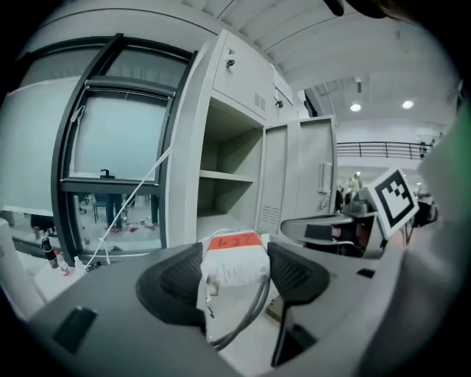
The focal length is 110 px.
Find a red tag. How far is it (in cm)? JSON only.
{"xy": [249, 238], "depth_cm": 10.2}
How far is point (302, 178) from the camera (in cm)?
33.0
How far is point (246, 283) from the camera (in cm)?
7.2
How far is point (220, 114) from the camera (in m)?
0.349
